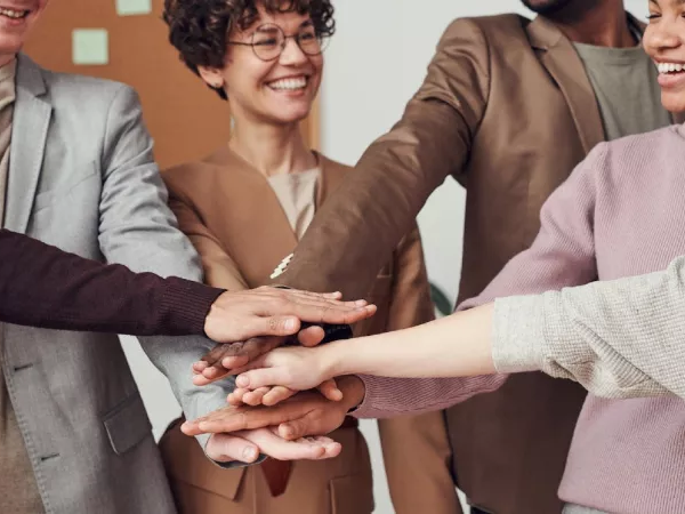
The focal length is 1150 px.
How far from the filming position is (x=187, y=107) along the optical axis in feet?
9.78

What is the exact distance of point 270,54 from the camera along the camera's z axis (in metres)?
1.90

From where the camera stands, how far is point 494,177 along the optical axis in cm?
185

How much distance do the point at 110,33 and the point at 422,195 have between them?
4.82ft

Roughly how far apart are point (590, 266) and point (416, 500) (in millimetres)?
528

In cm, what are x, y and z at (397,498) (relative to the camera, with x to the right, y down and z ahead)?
(9, 39, 187)

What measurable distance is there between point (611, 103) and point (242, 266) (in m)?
0.67

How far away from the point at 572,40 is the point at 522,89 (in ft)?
0.51

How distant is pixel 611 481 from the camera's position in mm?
1398

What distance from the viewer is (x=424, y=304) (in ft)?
6.15

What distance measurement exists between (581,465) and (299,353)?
1.25 ft

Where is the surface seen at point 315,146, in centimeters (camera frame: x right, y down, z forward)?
(-7, -30, 313)

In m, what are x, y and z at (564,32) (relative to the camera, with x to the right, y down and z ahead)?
(0.37, -0.38, 1.94)

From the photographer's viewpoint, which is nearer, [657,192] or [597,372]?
[597,372]

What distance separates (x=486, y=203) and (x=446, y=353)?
0.58 m

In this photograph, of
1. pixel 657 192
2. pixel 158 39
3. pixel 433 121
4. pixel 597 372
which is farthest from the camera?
pixel 158 39

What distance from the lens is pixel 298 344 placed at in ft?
4.93

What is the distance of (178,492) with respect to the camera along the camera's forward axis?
5.90ft

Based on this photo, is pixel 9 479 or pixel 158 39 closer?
pixel 9 479

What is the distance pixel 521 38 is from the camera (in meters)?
1.91

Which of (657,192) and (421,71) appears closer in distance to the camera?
(657,192)

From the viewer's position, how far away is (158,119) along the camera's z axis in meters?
3.00

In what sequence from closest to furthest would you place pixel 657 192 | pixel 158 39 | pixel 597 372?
pixel 597 372 → pixel 657 192 → pixel 158 39
